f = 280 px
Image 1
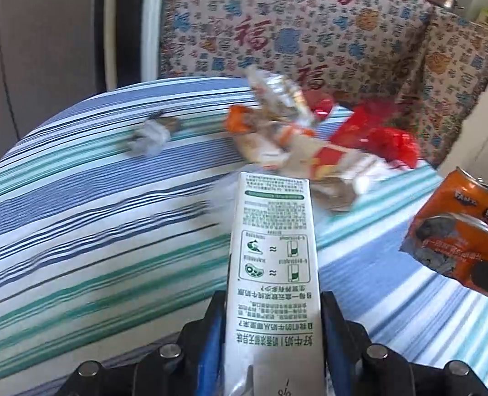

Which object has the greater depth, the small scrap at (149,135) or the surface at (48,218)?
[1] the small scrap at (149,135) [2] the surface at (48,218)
[1]
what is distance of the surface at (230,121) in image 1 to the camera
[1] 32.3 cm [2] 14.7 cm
[1]
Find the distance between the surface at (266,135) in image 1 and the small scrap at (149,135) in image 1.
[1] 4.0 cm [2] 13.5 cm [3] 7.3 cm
[2]
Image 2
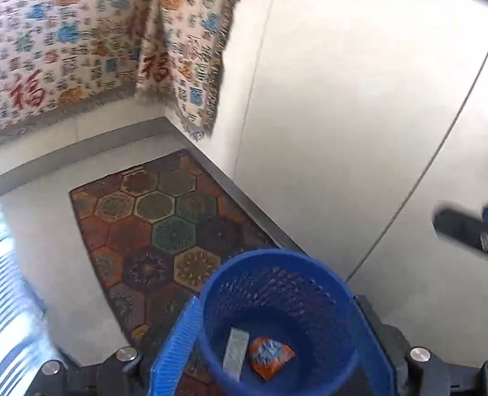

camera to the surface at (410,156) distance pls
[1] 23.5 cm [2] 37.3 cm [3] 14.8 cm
[2]
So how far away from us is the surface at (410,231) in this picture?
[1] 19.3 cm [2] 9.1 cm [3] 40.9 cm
[3]
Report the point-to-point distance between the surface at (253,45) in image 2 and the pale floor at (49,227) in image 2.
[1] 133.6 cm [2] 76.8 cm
[2]
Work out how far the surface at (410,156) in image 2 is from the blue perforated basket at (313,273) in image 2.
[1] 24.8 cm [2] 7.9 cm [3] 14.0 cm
[1]
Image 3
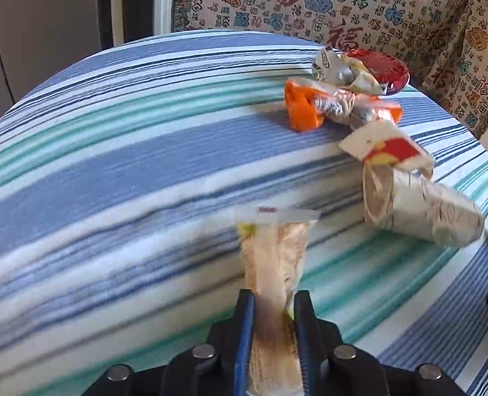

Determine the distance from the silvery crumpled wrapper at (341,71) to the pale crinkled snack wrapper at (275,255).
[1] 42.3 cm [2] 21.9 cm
[2]
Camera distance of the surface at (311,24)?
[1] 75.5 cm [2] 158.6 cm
[1]
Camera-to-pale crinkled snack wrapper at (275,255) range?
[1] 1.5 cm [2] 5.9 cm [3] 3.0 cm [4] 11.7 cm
[4]
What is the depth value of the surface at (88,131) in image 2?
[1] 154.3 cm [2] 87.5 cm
[2]
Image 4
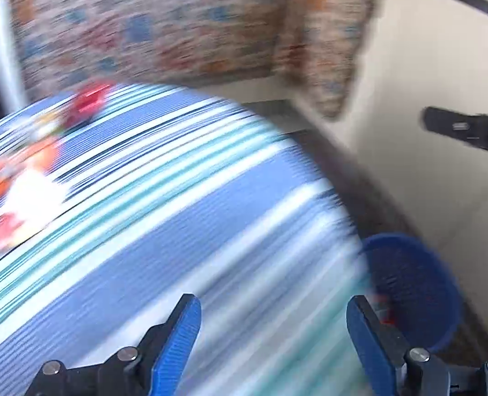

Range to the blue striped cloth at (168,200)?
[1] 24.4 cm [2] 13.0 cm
[1]
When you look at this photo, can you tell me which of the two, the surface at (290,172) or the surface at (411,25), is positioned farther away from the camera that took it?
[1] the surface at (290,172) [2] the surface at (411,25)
[2]
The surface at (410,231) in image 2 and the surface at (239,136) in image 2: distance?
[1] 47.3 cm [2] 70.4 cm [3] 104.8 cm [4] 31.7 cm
[1]
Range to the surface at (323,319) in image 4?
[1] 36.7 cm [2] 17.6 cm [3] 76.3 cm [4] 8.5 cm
[2]
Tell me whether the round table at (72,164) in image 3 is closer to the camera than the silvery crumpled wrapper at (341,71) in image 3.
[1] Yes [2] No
[1]
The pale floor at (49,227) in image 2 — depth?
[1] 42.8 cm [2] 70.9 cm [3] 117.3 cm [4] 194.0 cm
[2]
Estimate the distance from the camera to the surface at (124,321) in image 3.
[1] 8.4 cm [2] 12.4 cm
[2]
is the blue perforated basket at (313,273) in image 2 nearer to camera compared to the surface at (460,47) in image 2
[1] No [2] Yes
[1]
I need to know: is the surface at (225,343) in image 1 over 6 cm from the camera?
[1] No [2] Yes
[2]
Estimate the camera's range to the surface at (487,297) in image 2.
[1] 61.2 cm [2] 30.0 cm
[2]
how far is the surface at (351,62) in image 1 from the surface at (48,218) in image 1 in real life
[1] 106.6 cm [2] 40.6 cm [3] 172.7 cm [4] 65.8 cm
[1]
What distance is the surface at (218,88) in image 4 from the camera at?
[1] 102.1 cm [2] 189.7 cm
[1]
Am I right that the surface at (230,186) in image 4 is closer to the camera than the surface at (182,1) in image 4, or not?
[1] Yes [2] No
[1]
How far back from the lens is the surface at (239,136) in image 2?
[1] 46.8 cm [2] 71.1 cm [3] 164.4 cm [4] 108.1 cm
[2]
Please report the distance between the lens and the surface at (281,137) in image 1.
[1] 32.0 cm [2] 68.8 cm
[1]
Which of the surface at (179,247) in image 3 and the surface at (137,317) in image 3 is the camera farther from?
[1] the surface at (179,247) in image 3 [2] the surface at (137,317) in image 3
[1]
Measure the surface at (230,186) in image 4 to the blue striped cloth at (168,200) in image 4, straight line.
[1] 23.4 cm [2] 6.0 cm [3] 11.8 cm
[2]
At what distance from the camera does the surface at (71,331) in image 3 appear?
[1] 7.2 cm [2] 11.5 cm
[2]
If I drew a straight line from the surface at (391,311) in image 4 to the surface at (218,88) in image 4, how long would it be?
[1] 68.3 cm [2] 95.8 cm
[2]
